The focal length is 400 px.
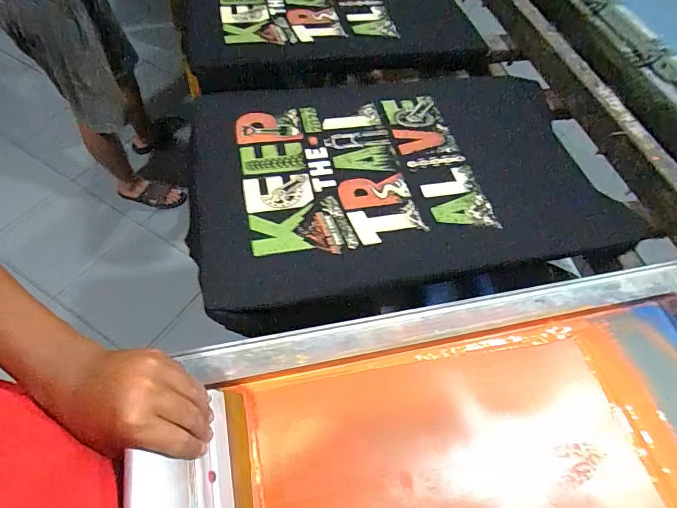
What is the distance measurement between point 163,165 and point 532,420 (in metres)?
1.591

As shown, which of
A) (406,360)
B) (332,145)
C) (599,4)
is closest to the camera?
(406,360)

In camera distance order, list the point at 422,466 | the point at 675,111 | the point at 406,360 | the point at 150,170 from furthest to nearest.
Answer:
the point at 150,170
the point at 675,111
the point at 406,360
the point at 422,466

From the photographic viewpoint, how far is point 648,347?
1.617 ft

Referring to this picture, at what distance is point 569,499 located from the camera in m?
0.402

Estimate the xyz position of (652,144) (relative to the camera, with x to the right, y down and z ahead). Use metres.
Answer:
(0.488, -0.171, 0.629)

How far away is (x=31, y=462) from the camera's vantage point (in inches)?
10.07

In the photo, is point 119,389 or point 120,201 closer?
point 119,389

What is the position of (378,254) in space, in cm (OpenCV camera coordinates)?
(5.4, 0.1, 53.9)

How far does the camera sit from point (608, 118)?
0.681 meters

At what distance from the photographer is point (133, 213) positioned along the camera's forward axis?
1.619 m

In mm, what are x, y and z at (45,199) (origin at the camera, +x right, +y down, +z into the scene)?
(-1206, -224, 1667)

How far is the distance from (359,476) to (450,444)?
0.337 ft

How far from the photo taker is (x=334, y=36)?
2.672ft

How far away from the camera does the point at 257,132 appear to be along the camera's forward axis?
64.3 centimetres

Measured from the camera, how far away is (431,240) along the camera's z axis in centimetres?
56.1

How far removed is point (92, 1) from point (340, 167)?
0.922 m

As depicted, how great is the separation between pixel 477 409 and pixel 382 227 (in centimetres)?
25.7

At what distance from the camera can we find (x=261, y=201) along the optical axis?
1.875ft

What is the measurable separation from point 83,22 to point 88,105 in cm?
28.2

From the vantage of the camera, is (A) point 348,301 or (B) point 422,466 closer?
(B) point 422,466

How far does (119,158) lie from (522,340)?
5.439 feet

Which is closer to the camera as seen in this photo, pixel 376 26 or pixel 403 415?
pixel 403 415
